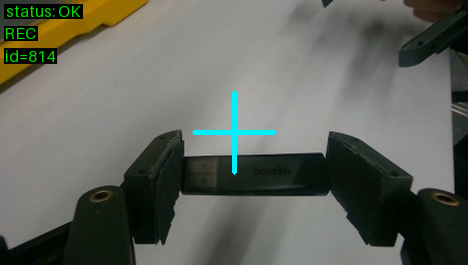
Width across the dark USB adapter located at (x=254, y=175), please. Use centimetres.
Approximately 1.5 centimeters.
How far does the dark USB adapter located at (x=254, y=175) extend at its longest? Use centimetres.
Approximately 5.4 centimeters.
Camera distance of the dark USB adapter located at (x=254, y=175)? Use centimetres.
Approximately 8.9 centimeters.
